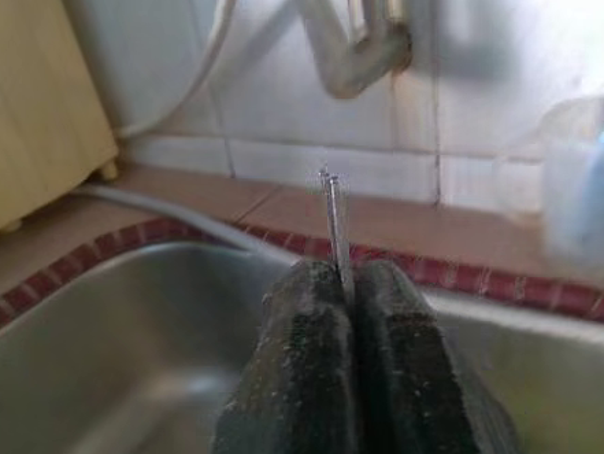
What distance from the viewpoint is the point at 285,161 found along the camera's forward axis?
44.8 centimetres

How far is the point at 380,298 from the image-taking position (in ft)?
0.25

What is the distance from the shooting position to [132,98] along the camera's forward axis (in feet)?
1.67

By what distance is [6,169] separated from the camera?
16.84 inches

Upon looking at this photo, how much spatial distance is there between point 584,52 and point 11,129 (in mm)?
398

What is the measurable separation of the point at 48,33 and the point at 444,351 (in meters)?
0.48

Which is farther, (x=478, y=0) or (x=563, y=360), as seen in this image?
(x=478, y=0)

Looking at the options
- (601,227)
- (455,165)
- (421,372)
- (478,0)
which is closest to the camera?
(421,372)

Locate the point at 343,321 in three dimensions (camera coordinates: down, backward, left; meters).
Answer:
(0.012, -0.072, -0.005)

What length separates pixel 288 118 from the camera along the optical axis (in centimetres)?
42.6

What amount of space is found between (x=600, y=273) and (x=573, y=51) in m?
0.12

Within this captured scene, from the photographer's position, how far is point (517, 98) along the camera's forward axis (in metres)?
0.33

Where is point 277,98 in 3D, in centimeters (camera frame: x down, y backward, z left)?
(-9.7, -42.2, 1.9)

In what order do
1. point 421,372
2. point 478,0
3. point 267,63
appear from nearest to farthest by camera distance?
point 421,372 → point 478,0 → point 267,63

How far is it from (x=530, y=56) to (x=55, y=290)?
35.1 centimetres

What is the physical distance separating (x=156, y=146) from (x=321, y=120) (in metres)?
0.19

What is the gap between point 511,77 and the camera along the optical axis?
322 mm

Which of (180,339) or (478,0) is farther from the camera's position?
(180,339)

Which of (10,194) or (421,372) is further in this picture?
(10,194)

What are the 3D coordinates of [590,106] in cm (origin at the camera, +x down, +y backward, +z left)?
(-6.3, -28.9, -15.1)

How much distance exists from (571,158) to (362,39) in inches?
4.91

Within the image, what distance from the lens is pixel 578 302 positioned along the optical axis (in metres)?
0.28

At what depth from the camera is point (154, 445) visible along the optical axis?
444mm
